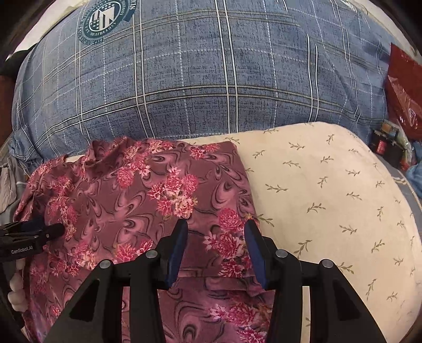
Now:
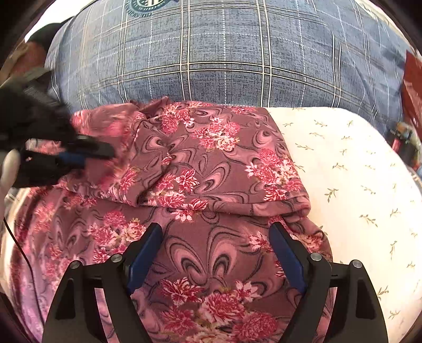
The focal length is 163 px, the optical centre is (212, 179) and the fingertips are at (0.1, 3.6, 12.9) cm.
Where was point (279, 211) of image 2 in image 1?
[233, 287]
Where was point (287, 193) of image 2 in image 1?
[244, 271]
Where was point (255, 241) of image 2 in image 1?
[215, 312]
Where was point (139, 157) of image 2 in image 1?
[98, 225]
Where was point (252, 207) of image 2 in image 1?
[205, 280]
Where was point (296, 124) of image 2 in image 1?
[268, 151]
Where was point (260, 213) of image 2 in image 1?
[213, 287]
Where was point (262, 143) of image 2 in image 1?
[222, 202]
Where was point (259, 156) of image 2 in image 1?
[218, 221]
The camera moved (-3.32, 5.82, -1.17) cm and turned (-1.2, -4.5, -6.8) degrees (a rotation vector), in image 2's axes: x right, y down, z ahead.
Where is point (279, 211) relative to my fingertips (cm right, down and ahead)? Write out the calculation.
Match in image 1: (233, 287)
Lens distortion: too large to triangulate
Depth by eye ≈ 11.8 cm
Right of the camera ≈ 5.3 cm
Down from the camera ≈ 2.5 cm
Offset = (right, down, depth) - fingertips = (5.3, 2.5, 11.8) - (0.1, 3.6, 12.9) = (5.2, -1.1, -1.1) cm
Is that point where the fingertips would close? no
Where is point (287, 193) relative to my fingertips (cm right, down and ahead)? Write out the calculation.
Match in image 1: (244, 271)
Lens distortion: too large to triangulate
Depth by eye ≈ 12.5 cm
Right of the camera ≈ 6.3 cm
Down from the camera ≈ 1.2 cm
Offset = (right, down, depth) - fingertips = (6.3, 1.2, 12.5) - (0.1, 3.6, 12.9) = (6.2, -2.4, -0.4) cm
Is that point where the fingertips would close? no
